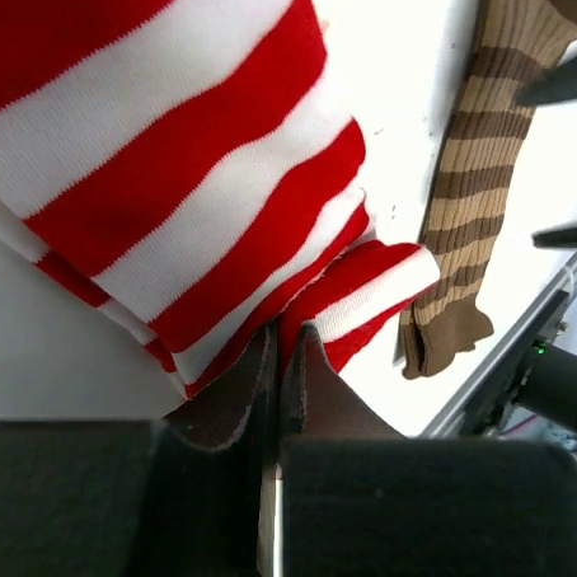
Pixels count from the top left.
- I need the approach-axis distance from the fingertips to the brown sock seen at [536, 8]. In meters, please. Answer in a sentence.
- Only counting the approach direction, the brown sock seen at [536, 8] is forward of the fingertip plane by 0.13m.
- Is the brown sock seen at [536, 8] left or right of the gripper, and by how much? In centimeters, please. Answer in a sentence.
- For the fingers to line up with the brown sock seen at [536, 8], the hand should shift 10cm right.
